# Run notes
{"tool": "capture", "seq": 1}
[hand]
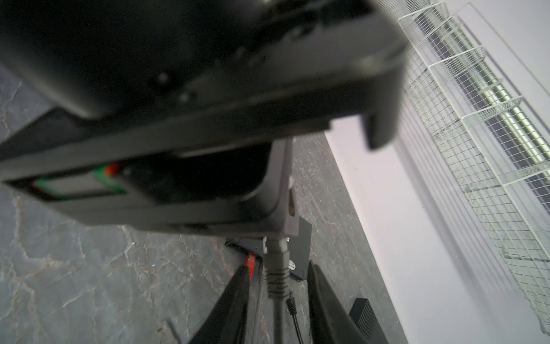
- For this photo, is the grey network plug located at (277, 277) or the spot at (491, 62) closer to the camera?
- the grey network plug located at (277, 277)
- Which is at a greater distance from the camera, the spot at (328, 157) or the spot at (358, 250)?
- the spot at (328, 157)
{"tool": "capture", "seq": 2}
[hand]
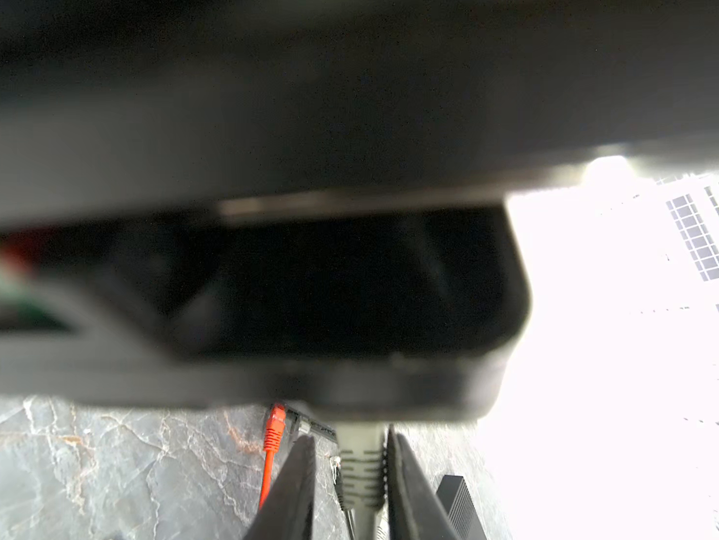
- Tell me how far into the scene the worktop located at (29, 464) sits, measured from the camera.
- ~0.174 meters
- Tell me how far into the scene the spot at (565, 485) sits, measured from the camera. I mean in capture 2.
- ~0.546 meters
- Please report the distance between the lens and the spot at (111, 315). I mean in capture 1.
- ~0.197 meters
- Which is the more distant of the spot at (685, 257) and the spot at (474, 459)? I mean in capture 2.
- the spot at (474, 459)
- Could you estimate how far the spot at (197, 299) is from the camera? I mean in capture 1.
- ~0.248 meters
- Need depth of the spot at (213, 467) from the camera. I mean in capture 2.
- ~0.243 meters
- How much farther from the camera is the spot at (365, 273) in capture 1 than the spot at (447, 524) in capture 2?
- 0.439 meters
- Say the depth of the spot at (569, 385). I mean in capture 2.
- ~0.543 meters
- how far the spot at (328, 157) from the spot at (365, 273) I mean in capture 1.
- ~0.318 meters
